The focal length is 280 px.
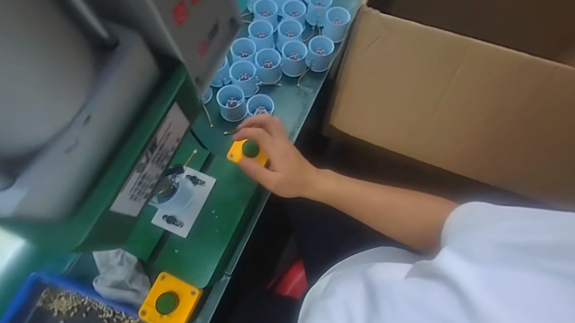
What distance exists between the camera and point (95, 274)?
1.489ft

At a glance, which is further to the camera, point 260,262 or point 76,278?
point 260,262

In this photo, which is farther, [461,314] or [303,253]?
[303,253]

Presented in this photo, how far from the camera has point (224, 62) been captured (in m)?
0.563

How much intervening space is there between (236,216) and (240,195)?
3.4cm

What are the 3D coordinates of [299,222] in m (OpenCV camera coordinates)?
(0.033, 0.173, 0.788)

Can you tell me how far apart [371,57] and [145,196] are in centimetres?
42.9

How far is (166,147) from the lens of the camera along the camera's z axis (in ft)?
0.630

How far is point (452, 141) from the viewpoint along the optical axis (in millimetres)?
656

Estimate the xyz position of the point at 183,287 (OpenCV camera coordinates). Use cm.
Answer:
(-15.3, 18.5, 40.7)

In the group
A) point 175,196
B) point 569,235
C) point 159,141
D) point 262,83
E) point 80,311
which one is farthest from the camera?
point 262,83

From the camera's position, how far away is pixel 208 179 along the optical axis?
0.446 m

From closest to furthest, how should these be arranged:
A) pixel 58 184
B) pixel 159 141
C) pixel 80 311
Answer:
1. pixel 58 184
2. pixel 159 141
3. pixel 80 311

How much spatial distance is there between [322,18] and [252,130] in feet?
1.321

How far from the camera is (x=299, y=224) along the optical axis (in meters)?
0.790

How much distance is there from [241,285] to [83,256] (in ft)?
1.390

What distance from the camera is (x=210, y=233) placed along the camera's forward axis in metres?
0.424

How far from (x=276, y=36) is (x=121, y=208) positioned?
0.542m

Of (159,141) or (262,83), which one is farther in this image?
(262,83)

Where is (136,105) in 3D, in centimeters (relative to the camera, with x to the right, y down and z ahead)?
(-9.1, -3.3, 16.6)

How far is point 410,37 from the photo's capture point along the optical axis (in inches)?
17.20

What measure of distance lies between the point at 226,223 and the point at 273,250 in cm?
40.7

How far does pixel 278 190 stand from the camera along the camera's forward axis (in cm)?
40.2
